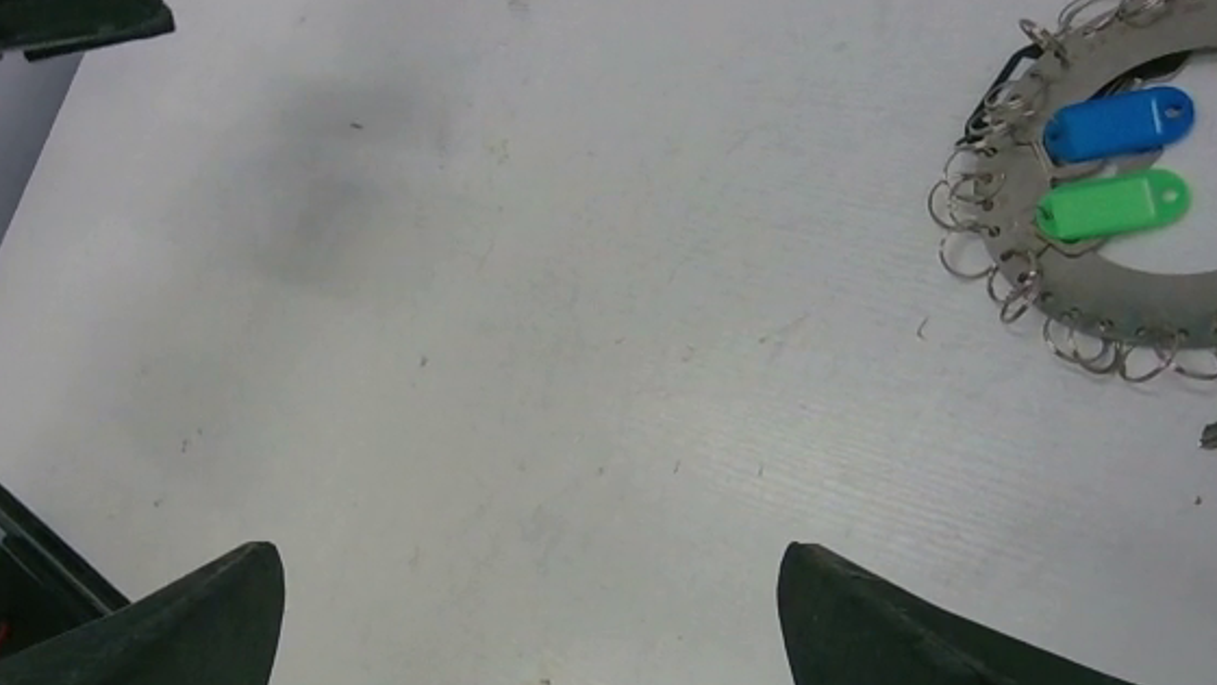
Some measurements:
A gripper closing on the green key located at column 1137, row 201 needs an opening of about 22 mm.
The camera sees the green key located at column 1137, row 201 at a depth of 311 mm.
